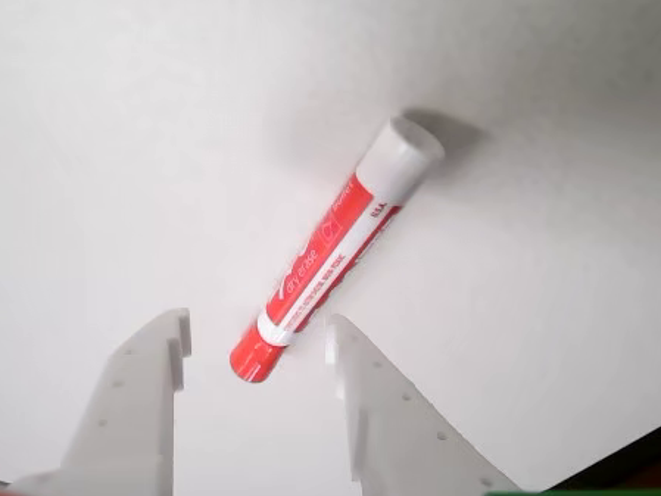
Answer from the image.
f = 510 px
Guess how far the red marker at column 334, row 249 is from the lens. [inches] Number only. 6.4
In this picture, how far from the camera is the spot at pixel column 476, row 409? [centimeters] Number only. 24.2
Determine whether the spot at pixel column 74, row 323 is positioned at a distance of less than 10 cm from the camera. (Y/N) N
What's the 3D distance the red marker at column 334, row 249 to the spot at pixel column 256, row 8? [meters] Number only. 0.072
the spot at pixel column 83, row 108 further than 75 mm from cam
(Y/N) Y
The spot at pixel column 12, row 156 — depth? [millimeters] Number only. 164
